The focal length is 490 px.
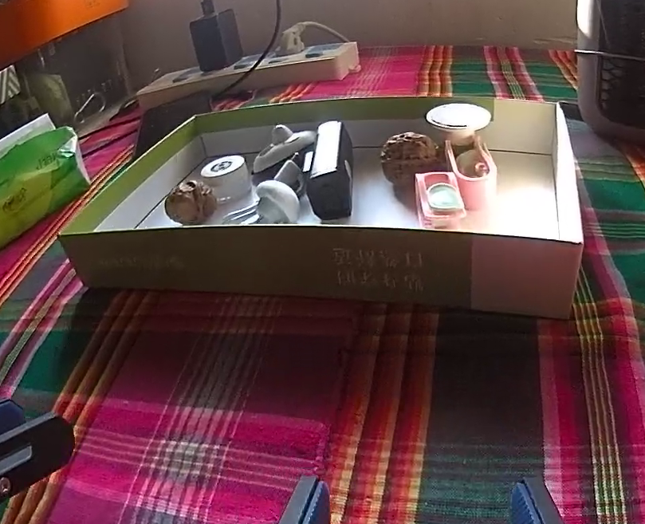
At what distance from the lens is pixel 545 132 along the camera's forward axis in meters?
0.261

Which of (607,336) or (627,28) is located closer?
(607,336)

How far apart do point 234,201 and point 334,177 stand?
0.254 feet

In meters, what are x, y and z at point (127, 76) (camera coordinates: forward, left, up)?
(0.676, 0.303, 0.293)

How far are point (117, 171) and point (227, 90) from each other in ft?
0.557

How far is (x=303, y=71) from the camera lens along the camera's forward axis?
1.562 feet

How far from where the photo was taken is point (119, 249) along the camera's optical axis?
22.0 centimetres

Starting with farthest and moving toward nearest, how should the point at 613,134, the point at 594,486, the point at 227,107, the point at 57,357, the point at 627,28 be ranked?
the point at 227,107 → the point at 613,134 → the point at 627,28 → the point at 57,357 → the point at 594,486

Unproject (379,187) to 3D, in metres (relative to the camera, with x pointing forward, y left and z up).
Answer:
(0.265, -0.030, 0.041)

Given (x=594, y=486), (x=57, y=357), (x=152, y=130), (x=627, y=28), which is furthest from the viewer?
(x=152, y=130)

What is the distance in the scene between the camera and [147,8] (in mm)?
624

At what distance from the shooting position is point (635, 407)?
12.9cm

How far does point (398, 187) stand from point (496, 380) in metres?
0.137

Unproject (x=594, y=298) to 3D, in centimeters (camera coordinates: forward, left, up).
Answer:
(16.9, -10.4, -1.1)

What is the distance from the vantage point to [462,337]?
168 mm

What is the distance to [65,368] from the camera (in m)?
0.205

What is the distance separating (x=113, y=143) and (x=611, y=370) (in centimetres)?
48.8

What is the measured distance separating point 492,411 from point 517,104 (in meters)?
0.190

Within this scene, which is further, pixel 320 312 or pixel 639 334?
pixel 320 312

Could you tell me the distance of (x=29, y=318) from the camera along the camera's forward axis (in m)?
0.248

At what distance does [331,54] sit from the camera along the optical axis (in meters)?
0.471

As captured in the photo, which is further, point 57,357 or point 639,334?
point 57,357

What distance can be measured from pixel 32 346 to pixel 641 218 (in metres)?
0.321
